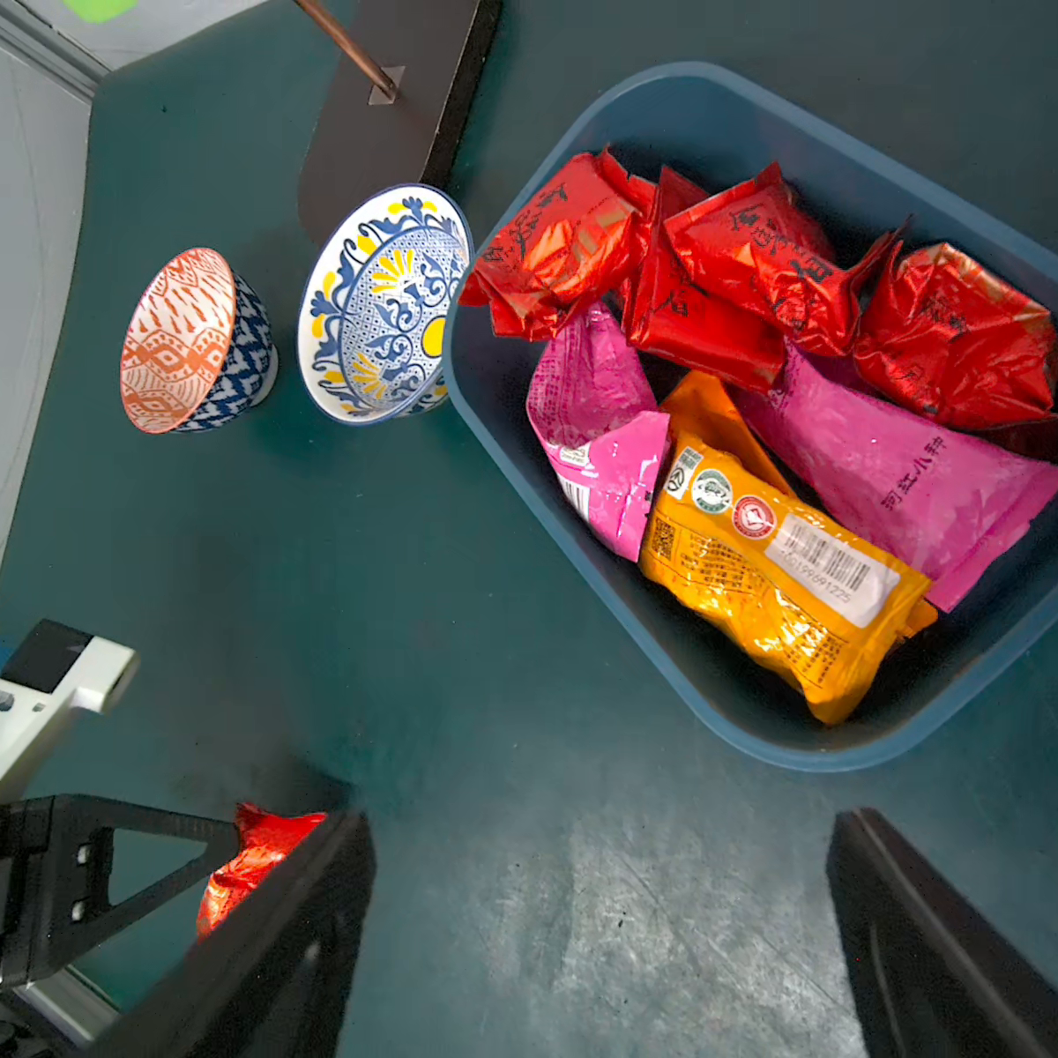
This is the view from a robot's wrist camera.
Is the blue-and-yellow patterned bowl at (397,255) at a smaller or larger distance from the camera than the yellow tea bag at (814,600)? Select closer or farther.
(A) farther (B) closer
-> (A)
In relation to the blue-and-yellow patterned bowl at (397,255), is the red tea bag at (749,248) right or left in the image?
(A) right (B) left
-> (A)
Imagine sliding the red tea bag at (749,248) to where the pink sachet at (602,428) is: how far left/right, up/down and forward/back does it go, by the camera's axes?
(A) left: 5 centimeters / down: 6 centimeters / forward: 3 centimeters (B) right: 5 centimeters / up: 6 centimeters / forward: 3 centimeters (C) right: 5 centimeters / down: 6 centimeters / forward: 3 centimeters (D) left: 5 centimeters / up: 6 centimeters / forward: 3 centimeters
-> (A)
